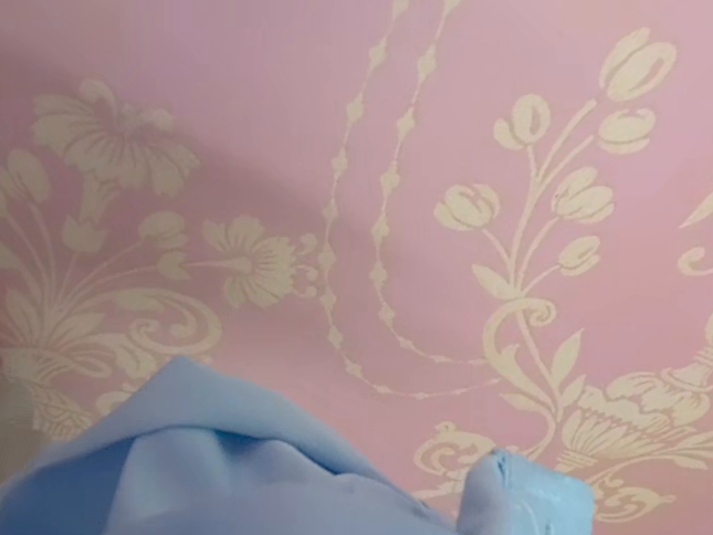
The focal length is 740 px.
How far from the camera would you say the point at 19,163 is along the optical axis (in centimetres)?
27.2

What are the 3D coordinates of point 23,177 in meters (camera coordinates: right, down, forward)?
(-0.114, -0.028, 0.276)

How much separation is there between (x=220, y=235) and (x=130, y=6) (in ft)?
0.289

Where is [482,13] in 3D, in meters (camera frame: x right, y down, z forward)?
(0.039, -0.070, 0.227)

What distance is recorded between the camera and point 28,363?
1.155 ft

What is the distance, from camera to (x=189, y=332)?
334mm

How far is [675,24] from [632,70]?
0.058 ft

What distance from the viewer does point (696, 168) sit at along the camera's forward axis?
263 millimetres

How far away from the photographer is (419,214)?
28.3cm

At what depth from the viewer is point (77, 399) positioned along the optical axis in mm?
370

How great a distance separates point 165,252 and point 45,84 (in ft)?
0.242

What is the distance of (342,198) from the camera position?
0.279 metres

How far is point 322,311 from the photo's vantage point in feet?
1.059

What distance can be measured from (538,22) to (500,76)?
0.020 m

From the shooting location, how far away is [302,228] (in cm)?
29.0

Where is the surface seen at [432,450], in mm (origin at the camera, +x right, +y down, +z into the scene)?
(44, 95, 403)
